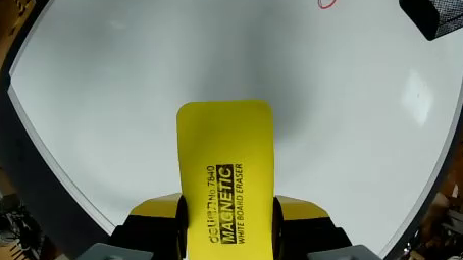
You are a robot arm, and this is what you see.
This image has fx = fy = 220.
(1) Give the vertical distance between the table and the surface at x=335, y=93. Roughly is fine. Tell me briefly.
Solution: Its height is 0 mm.
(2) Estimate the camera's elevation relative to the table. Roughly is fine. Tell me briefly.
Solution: The camera is at 191 mm.
